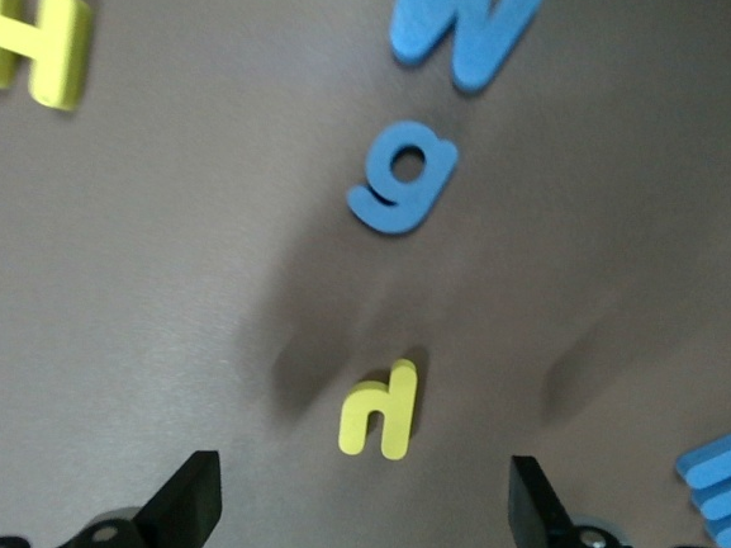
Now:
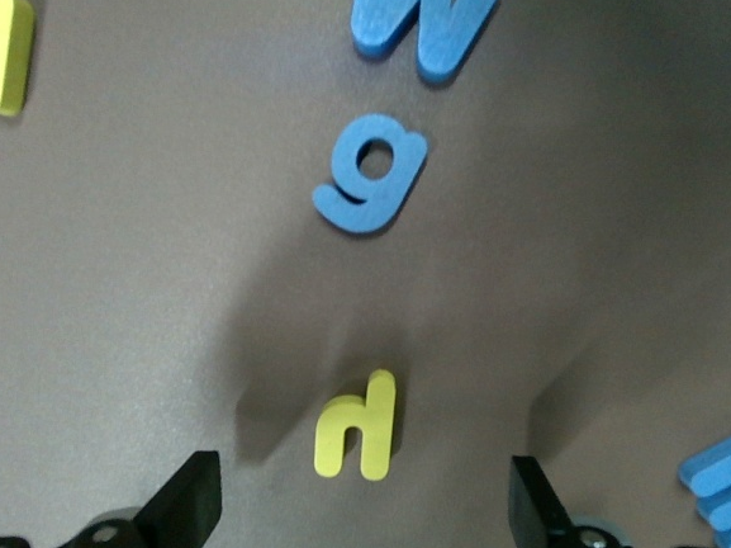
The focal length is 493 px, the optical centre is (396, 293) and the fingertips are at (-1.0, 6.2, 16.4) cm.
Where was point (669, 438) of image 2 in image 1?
[668, 432]
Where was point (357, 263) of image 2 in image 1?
[386, 259]
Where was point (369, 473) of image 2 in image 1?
[389, 453]
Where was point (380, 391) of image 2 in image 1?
[402, 379]
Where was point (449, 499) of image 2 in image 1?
[461, 478]
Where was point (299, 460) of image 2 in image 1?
[324, 437]
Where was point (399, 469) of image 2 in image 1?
[417, 450]
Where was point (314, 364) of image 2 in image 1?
[341, 351]
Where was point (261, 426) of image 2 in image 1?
[290, 404]
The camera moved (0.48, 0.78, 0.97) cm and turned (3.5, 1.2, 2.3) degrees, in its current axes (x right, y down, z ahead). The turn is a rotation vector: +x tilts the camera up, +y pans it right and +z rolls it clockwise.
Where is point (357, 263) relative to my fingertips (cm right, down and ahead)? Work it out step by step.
Match in image 1: (386, 259)
Lens distortion: small
Without the rotation = (386, 259) rotated by (-3.5, -1.2, -2.3) degrees = (375, 290)
Parallax in y = 290 - 263 = 27 px
Pixels from centre = 290 - 293 = -3 px
Depth = (focal length × move down - pixels from centre × move ahead) / parallax = (493 × 0.78 - (-3) × 0.97) / 27 = (384.54 - (-2.91)) / 27 = 387.45 / 27 = 14.3 cm
Right of the camera = (x - centre x) × depth / focal length = (357 - 396) × 14.3 / 493 = -1.1 cm
Down from the camera = (y - centre y) × depth / focal length = (263 - 293) × 14.3 / 493 = -0.9 cm
Offset = (right, down, depth) - fingertips = (-1.1, -0.9, 14.3) - (-1.0, 6.2, 16.4) = (-0.1, -7.1, -2.1) cm
Is that point where the fingertips would close? no
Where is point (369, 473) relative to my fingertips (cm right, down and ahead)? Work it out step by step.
Match in image 1: (389, 453)
Lens distortion: small
Without the rotation = (389, 453) rotated by (-3.5, -1.2, -2.3) degrees = (386, 487)
Parallax in x = 386 - 369 = 17 px
Pixels from centre = 386 - 396 = -10 px
Depth = (focal length × move right - pixels from centre × move ahead) / parallax = (493 × 0.48 - (-10) × 0.97) / 17 = (236.64 - (-9.7)) / 17 = 246.34 / 17 = 14.5 cm
Right of the camera = (x - centre x) × depth / focal length = (369 - 396) × 14.5 / 493 = -0.8 cm
Down from the camera = (y - centre y) × depth / focal length = (473 - 293) × 14.5 / 493 = 5.3 cm
Offset = (right, down, depth) - fingertips = (-0.8, 5.3, 14.5) - (-1.0, 6.2, 16.4) = (0.2, -0.9, -1.9) cm
Is that point where the fingertips would close? maybe
